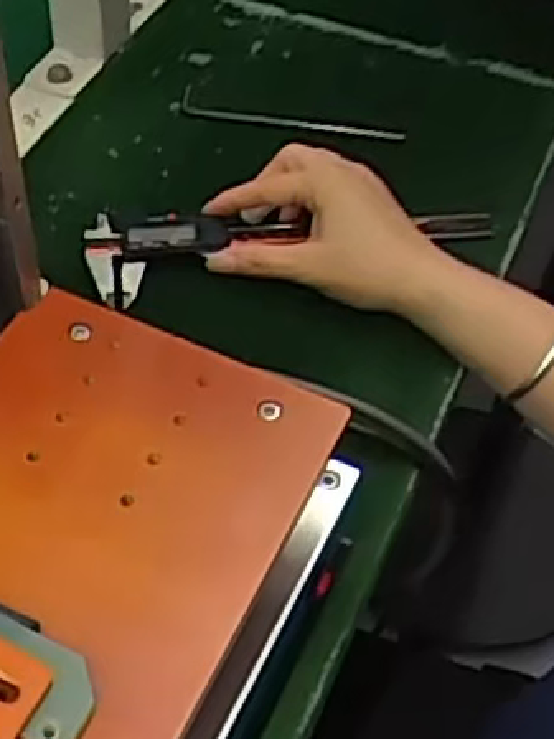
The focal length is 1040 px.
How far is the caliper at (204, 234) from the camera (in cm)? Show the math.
Endpoints: (82, 234), (493, 234)
Physical size ~ 23.3 cm
Size in the image = 493 - 82 = 411 px
Depth = focal length * physical size / size in the image = 1040 * 23.3 / 411 = 59.0 cm
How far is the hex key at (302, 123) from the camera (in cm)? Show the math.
Endpoints: (182, 94), (403, 141)
Physical size ~ 14.5 cm
Size in the image = sqrt((403 - 182)**2 + (141 - 94)**2) = 226 px
Depth = focal length * physical size / size in the image = 1040 * 14.5 / 226 = 66.7 cm
